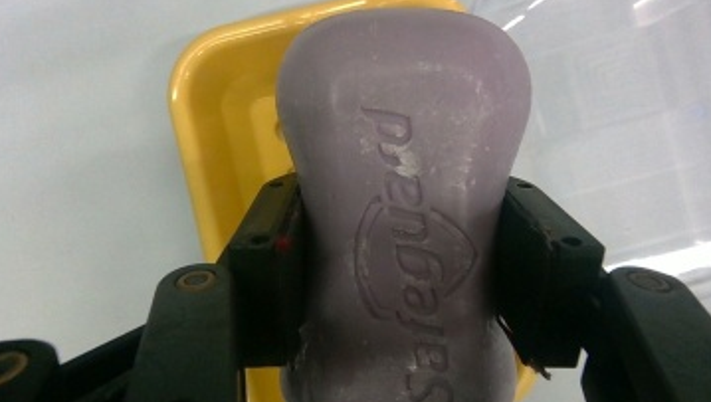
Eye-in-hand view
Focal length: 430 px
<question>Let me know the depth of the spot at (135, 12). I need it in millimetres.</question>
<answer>157</answer>
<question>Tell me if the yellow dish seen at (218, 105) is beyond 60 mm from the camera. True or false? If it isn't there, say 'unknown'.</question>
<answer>true</answer>
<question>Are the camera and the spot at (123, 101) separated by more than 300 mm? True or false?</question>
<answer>false</answer>
